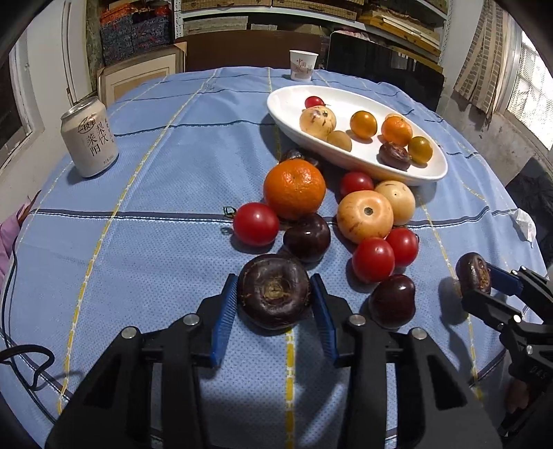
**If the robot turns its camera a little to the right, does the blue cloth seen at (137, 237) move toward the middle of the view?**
No

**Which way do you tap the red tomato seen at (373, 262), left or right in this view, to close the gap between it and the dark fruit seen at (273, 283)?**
Left

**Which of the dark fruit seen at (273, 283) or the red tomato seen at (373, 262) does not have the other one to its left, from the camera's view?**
The dark fruit

